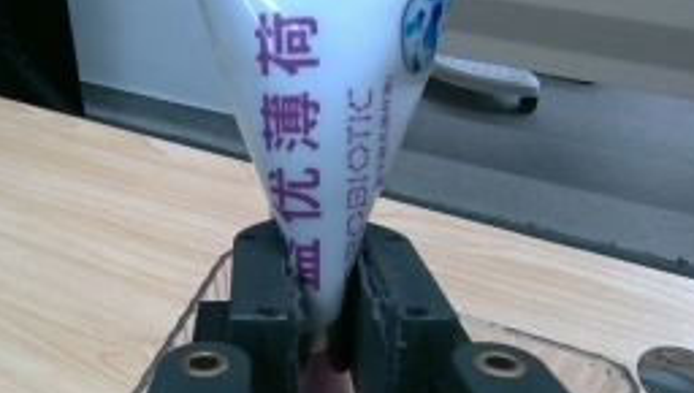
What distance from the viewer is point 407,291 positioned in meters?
0.082

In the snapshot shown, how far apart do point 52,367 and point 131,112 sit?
4.639 feet

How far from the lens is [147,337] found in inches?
11.09

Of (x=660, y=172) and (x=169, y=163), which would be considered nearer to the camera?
(x=169, y=163)

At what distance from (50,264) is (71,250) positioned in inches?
0.61

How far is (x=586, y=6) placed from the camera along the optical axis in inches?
47.33

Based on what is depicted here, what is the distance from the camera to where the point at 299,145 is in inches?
3.07

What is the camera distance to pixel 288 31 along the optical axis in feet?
0.232

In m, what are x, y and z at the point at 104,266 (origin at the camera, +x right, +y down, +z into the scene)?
(-0.138, 0.040, 0.318)

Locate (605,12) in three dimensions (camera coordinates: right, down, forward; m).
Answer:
(0.477, -0.343, 1.200)

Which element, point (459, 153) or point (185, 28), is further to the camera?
point (459, 153)

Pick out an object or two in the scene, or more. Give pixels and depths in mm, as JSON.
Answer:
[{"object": "white toothpaste tube", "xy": [329, 112], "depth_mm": 76}]

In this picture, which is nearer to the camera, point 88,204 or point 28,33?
point 88,204

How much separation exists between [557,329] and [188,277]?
19.8cm

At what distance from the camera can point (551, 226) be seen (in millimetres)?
1399

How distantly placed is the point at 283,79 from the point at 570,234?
1403 millimetres

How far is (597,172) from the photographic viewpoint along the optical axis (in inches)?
63.01

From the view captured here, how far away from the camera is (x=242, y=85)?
0.250ft
